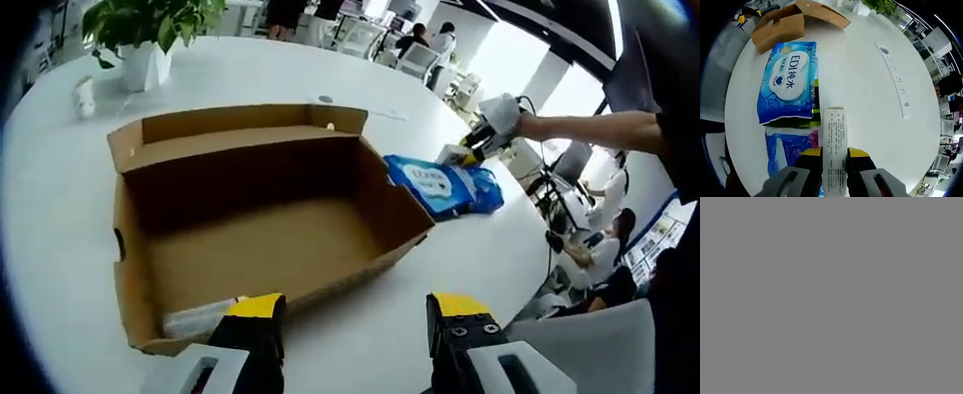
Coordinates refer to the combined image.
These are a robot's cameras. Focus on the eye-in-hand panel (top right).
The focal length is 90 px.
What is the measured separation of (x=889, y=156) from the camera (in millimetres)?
150

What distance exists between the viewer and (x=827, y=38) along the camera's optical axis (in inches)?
9.02

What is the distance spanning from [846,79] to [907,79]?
261mm

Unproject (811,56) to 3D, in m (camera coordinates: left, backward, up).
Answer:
(0.041, -0.157, 0.083)

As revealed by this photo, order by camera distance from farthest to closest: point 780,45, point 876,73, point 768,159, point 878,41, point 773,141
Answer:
point 878,41 → point 876,73 → point 780,45 → point 768,159 → point 773,141

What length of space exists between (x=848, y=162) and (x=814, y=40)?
292 millimetres

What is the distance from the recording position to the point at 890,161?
14.6 centimetres

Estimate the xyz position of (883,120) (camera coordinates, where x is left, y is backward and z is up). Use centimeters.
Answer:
(-12.0, -17.5, -4.8)

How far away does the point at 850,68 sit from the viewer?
0.202 meters

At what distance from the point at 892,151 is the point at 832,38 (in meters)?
0.369

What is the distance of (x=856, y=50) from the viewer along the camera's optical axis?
22.8 cm

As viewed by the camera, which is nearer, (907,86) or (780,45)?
(780,45)

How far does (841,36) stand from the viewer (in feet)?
0.797

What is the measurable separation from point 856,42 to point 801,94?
0.807 ft

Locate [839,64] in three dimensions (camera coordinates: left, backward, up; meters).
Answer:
(-0.018, -0.201, 0.082)

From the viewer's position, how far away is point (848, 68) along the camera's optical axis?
0.202m

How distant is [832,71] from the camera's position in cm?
19.2

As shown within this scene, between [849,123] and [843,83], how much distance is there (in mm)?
86

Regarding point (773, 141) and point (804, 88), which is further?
point (804, 88)

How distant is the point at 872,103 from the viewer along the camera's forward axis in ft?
0.602

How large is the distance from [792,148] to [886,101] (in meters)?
0.223

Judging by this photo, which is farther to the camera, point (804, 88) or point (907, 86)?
point (907, 86)

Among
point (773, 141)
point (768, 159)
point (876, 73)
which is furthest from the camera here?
point (876, 73)
